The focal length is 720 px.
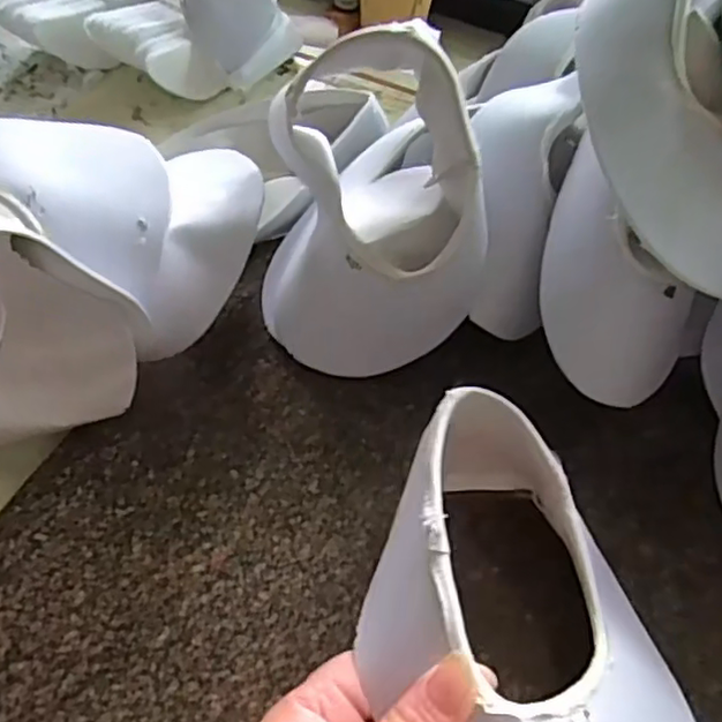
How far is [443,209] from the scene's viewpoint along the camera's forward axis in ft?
1.177

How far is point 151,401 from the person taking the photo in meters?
0.376

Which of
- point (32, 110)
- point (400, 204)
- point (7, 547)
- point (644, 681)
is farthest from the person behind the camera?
point (32, 110)

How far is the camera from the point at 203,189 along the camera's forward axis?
0.376 meters

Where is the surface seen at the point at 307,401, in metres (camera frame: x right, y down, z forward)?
(-0.029, 0.022, 0.381)

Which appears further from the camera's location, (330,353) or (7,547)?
(330,353)

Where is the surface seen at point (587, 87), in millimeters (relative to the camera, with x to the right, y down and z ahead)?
(98, -118, 308)

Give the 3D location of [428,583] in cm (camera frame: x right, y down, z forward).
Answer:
(2.5, 8.1, 26.2)

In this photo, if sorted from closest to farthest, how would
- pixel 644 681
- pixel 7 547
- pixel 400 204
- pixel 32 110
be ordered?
pixel 644 681, pixel 7 547, pixel 400 204, pixel 32 110

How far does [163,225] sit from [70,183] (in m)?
0.051

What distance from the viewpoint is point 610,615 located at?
30.2 cm

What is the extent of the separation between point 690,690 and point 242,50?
470 mm

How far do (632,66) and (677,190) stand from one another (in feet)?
0.183

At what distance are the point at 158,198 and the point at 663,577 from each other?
0.299 meters

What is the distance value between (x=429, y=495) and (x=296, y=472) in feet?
0.337

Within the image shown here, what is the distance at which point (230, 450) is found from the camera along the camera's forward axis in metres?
0.362

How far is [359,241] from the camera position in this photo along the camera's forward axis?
358 millimetres

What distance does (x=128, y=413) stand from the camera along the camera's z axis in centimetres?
37.0

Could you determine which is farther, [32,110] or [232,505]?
[32,110]

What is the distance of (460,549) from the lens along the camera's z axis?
338 mm

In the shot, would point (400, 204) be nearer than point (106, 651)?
No

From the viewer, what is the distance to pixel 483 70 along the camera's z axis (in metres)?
0.442
